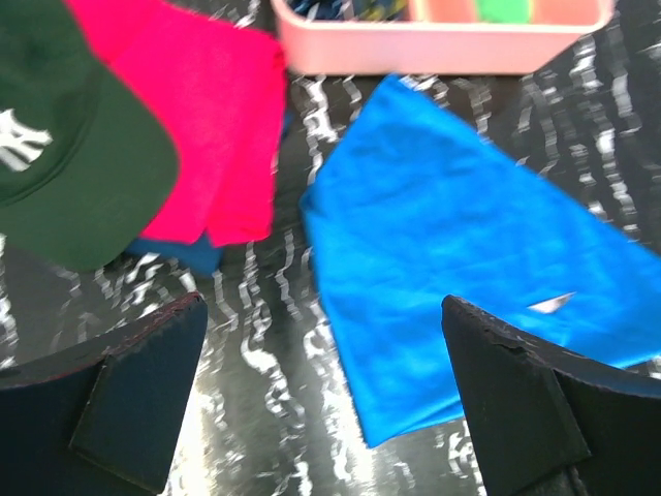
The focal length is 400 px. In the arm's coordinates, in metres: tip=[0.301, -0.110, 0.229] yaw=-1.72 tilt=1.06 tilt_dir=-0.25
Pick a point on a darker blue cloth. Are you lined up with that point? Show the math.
Darker blue cloth: pixel (420, 216)
Where the gripper would land if lowered vertically: (288, 318)
Error right in the image ≈ 0.126 m
Error up in the image ≈ 0.100 m
Image right, in the arm's axes = (cos(yaw), sin(yaw)) = (cos(-1.72), sin(-1.72)) = (-0.149, -0.989)
Image up, in the arm's axes = (-sin(yaw), cos(yaw)) = (0.989, -0.149)
Move = error right · image right + error up · image up = 0.126 · (-0.149, -0.989) + 0.100 · (0.989, -0.149) = (0.080, -0.140) m
Target = tip + move = (0.301, -0.110) + (0.080, -0.140) = (0.381, -0.250) m
Length of the move = √(0.080² + (-0.140)²) = 0.161 m
Lined up (within 0.02 m)? 0.161 ≥ 0.02, so no
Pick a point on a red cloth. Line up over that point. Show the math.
Red cloth: pixel (208, 74)
Where the gripper would land if lowered vertically: (288, 318)
Error right in the image ≈ -0.077 m
Error up in the image ≈ 0.205 m
Image right, in the arm's axes = (cos(yaw), sin(yaw)) = (cos(-1.72), sin(-1.72)) = (-0.149, -0.989)
Image up, in the arm's axes = (-sin(yaw), cos(yaw)) = (0.989, -0.149)
Move = error right · image right + error up · image up = -0.077 · (-0.149, -0.989) + 0.205 · (0.989, -0.149) = (0.214, 0.046) m
Target = tip + move = (0.301, -0.110) + (0.214, 0.046) = (0.515, -0.064) m
Length of the move = √(0.214² + 0.046²) = 0.219 m
Lined up to begin with (within 0.02 m)? 0.219 ≥ 0.02, so no
